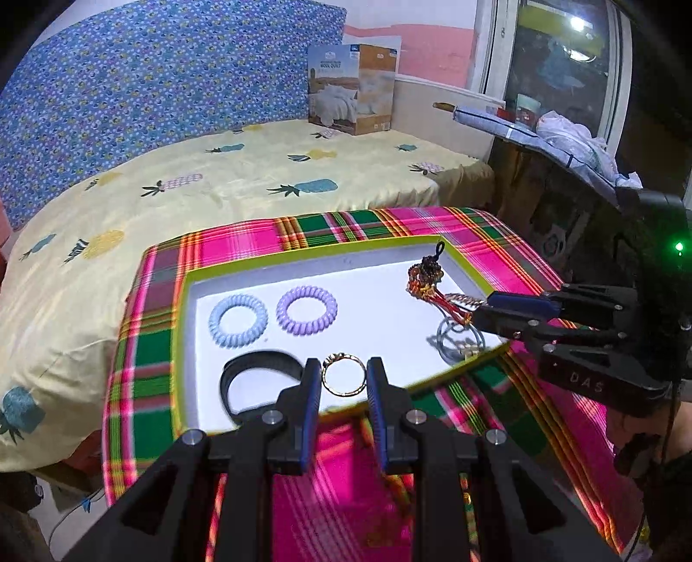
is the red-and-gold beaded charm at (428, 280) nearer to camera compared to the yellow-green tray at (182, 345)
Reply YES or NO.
NO.
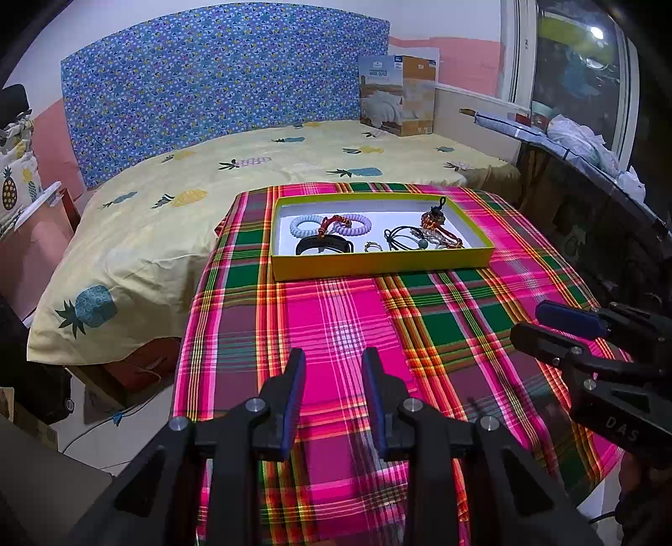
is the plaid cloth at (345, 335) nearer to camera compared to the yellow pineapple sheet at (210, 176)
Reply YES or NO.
YES.
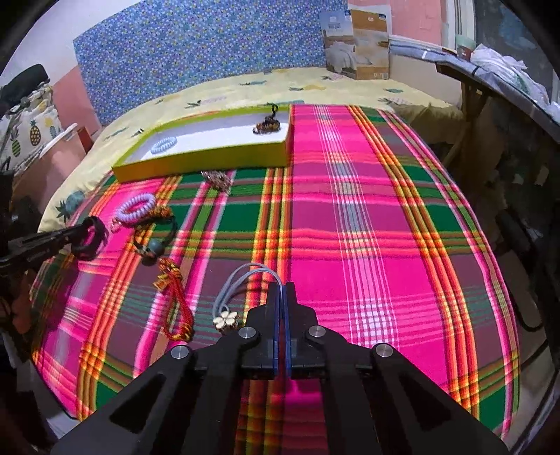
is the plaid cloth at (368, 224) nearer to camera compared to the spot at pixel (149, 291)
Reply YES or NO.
NO.
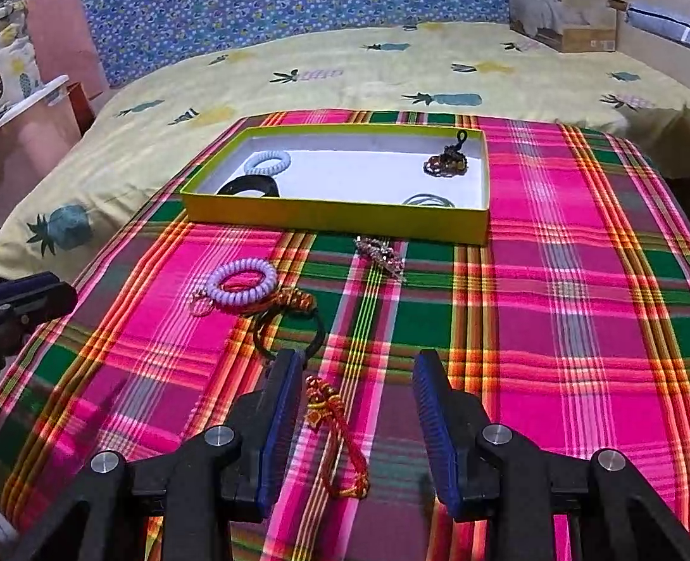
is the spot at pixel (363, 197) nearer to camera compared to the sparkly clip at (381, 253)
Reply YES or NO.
NO.
